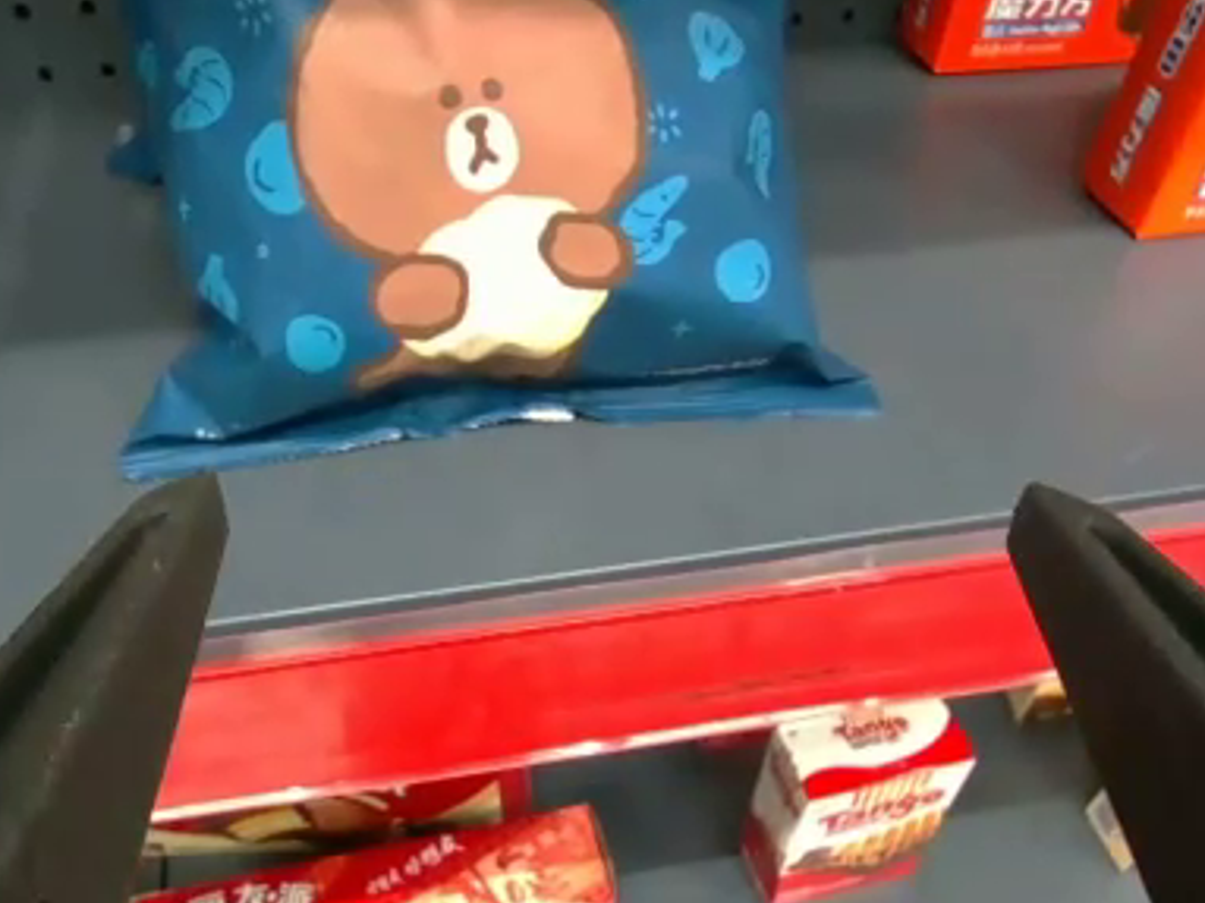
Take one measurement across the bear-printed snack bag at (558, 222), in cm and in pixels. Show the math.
Real size ≈ 16.1 cm
Edges: (178, 226), (795, 220)
Size in the image = √((795 − 178)² + (226 − 220)²) = 617 px
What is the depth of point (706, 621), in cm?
26.7
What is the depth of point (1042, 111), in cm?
43.3
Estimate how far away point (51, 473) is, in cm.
29.0
